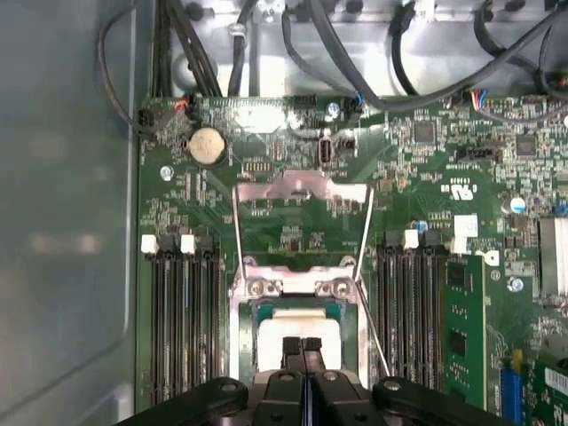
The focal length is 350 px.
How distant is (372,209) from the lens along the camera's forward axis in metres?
0.20

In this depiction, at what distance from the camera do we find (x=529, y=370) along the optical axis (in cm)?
17.5

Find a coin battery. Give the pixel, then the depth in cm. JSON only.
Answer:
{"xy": [206, 145], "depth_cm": 19.4}

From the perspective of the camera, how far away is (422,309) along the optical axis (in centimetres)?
19.1

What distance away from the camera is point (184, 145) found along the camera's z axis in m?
0.20

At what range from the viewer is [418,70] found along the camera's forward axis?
215mm

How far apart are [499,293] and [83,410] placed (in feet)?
0.70

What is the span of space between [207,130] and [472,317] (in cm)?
16.5

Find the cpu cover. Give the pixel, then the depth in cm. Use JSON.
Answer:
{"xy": [302, 188], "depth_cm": 19.7}

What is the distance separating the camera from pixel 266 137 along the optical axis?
0.658ft

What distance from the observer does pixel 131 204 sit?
0.640 ft

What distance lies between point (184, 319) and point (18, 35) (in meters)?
0.14

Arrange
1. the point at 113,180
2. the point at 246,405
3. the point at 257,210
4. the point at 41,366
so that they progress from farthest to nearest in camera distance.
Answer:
the point at 257,210, the point at 113,180, the point at 41,366, the point at 246,405

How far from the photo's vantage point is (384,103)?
0.18 meters

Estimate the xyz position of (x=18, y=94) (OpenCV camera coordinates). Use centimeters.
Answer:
(-8.5, -4.0, 11.2)

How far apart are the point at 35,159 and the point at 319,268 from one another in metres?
0.13

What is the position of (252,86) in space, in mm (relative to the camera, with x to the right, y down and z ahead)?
(-18, -81, 217)

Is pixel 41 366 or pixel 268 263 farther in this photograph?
pixel 268 263

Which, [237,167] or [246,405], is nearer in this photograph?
[246,405]

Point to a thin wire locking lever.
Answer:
[237, 234]
